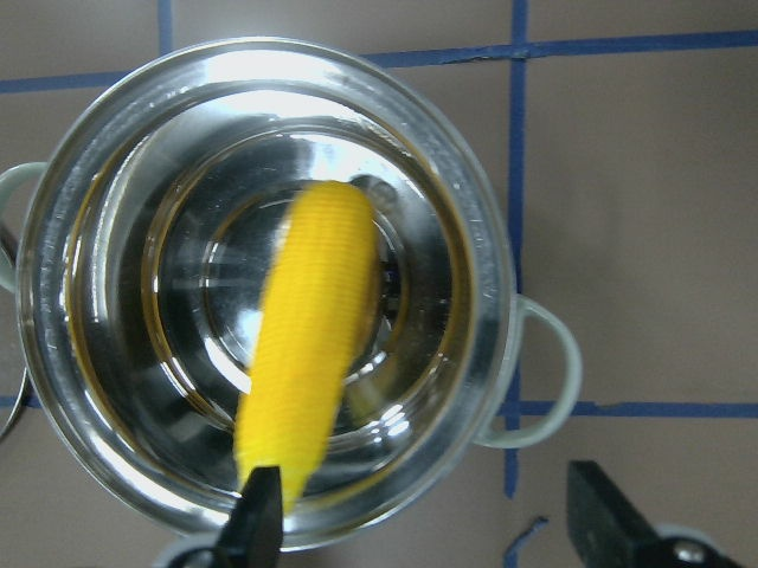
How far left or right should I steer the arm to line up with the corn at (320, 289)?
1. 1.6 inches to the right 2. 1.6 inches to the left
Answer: 2
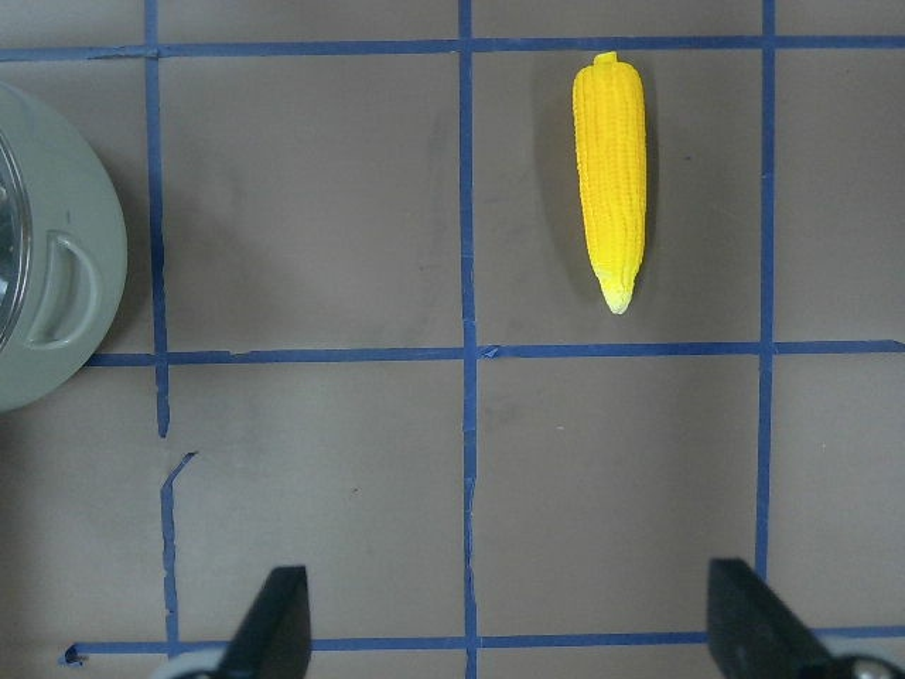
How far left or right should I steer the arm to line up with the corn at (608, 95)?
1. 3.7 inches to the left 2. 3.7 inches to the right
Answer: 2
